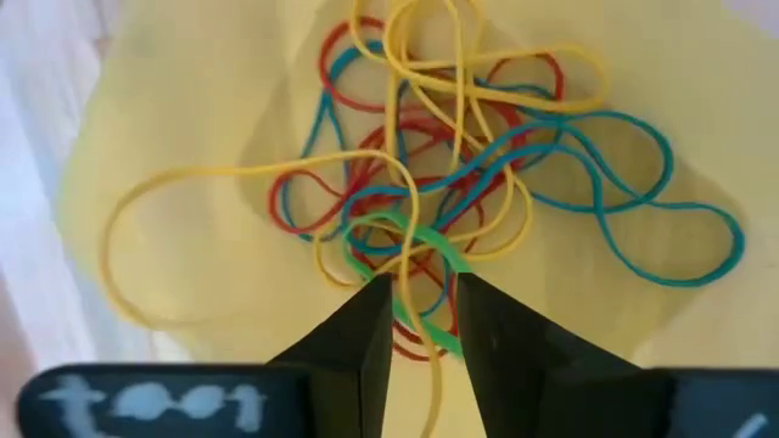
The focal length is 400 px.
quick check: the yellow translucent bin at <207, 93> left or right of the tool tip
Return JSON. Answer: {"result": "left"}
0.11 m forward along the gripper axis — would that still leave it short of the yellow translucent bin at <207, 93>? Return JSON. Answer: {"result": false}
